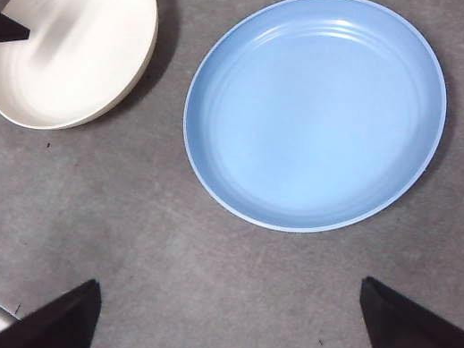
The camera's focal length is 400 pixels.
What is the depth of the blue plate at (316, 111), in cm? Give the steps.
Real size ≈ 19.9 cm
Edge pixels: (184, 113), (445, 113)
Apparent size = 445 − 184 = 261 px
Depth = focal length × real size / apparent size = 400 × 19.9 / 261 = 30.5 cm
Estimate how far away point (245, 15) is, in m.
0.385
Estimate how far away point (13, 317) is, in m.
0.366
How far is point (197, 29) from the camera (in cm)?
39.6
